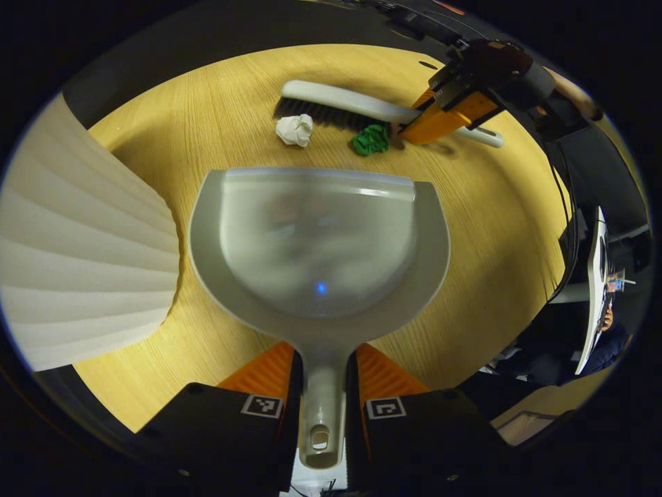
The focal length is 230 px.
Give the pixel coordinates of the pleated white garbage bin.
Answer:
[87,248]

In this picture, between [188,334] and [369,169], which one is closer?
[188,334]

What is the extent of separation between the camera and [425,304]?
0.434 feet

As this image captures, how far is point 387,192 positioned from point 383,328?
4.71 inches

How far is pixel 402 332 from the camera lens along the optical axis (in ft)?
0.59

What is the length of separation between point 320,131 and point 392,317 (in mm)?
210

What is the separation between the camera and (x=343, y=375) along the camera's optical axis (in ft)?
0.34

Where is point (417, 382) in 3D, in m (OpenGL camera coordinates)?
(0.042, -0.072, -0.081)

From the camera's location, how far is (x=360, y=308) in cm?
15.9

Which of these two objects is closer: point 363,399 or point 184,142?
point 363,399

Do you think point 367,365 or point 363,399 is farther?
point 367,365

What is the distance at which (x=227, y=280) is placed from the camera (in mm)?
143

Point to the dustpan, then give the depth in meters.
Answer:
[318, 242], 0.166 meters

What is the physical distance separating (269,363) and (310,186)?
0.14 metres

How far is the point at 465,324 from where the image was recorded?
0.19 m

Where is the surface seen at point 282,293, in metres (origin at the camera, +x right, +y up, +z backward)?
(-0.036, -0.037, -0.156)

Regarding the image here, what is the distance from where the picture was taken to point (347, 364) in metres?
0.11

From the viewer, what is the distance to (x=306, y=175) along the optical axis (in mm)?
161

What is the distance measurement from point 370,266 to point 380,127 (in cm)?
16.2
